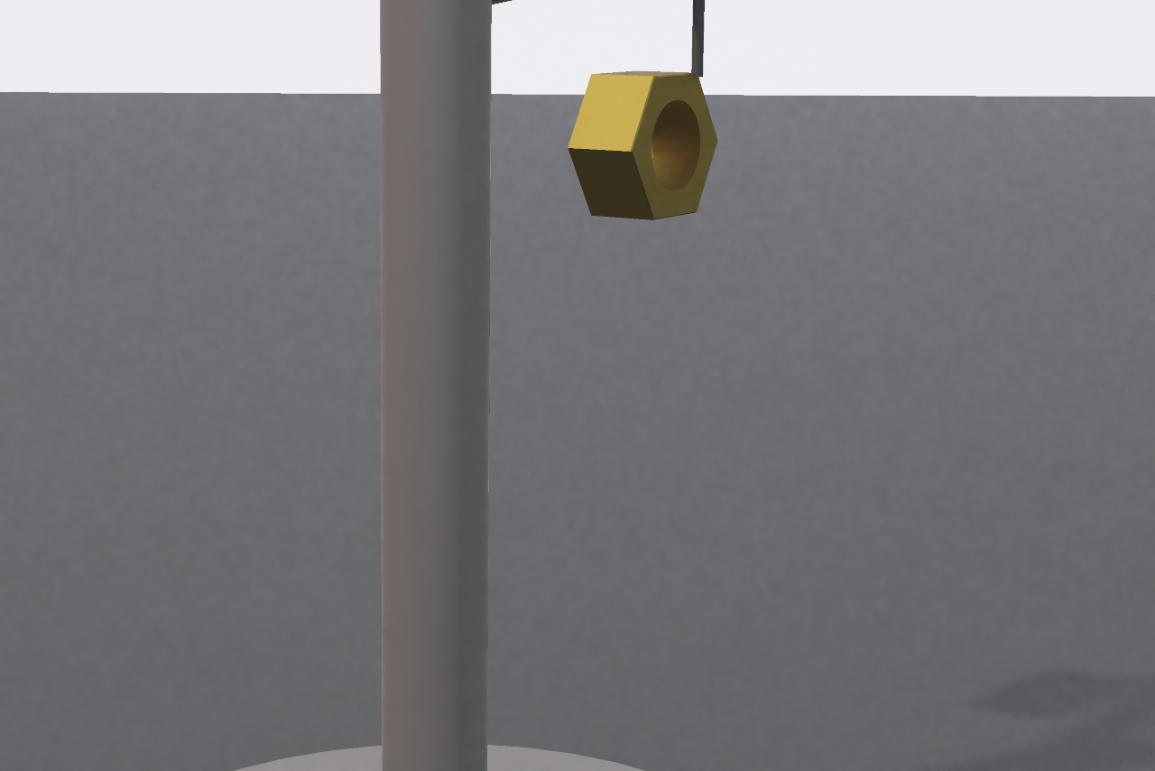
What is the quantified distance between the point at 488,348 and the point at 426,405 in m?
0.018

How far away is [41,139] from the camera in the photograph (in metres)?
2.977

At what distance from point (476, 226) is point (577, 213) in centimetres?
158.9

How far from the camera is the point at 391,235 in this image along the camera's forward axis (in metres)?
0.429

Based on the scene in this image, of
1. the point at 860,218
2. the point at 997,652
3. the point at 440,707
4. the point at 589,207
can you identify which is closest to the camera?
the point at 440,707

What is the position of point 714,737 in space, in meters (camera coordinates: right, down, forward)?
(0.035, 0.091, 0.573)

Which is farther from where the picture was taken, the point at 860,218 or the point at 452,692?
the point at 860,218

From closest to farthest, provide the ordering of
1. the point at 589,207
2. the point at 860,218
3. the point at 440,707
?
the point at 440,707
the point at 589,207
the point at 860,218

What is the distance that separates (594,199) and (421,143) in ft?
0.288

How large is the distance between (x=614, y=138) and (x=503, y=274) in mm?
1059

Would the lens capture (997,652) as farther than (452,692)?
Yes

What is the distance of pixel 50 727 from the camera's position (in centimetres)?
57.5

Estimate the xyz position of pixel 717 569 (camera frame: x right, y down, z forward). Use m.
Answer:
(0.047, 0.062, 0.745)

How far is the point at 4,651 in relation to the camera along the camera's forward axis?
25.24 inches

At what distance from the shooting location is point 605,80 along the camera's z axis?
1.637 ft

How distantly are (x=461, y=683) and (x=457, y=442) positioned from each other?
0.161 ft

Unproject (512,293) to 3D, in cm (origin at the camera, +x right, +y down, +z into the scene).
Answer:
(-4.3, -6.0, 144.8)

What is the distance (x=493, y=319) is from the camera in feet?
4.365

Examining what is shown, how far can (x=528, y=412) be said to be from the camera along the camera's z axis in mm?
1028

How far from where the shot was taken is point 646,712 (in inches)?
23.33

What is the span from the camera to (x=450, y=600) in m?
0.438

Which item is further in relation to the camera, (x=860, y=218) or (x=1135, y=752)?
(x=860, y=218)

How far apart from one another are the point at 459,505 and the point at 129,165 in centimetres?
216.4
